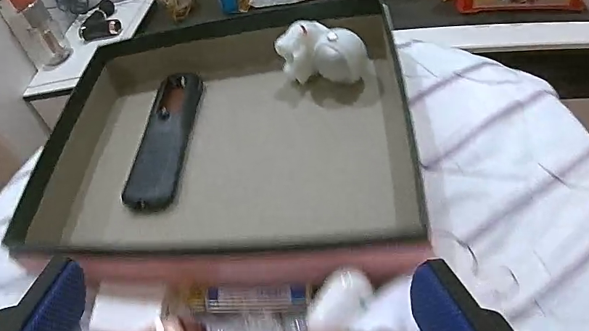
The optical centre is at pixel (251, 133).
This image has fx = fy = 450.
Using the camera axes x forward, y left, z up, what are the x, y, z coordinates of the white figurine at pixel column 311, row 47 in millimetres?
(349, -53, 77)

